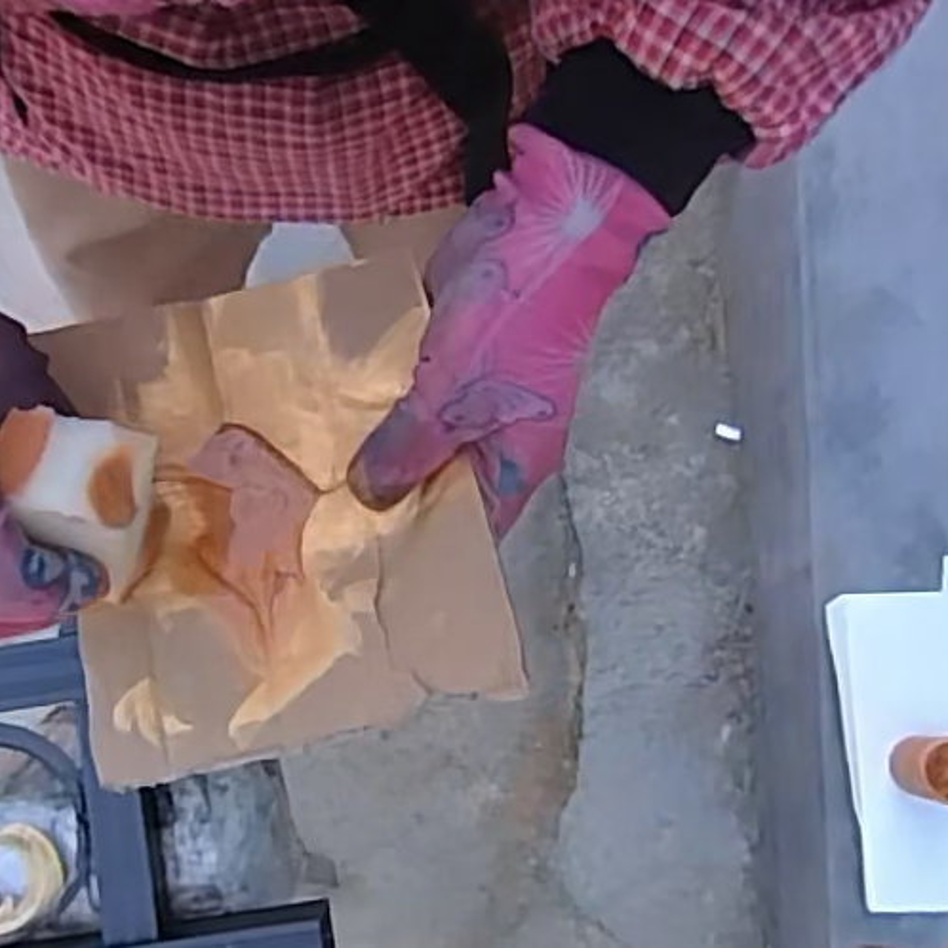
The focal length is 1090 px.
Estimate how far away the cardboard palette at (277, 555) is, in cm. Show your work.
Edge pixels: (218, 297), (317, 741)
Real span ≈ 14.7 cm
Span in the image = √((317 − 218)² + (741 − 297)²) = 455 px
Depth = focal length × real span ÷ span in the image = 1090 × 14.7 ÷ 455 = 35.2 cm
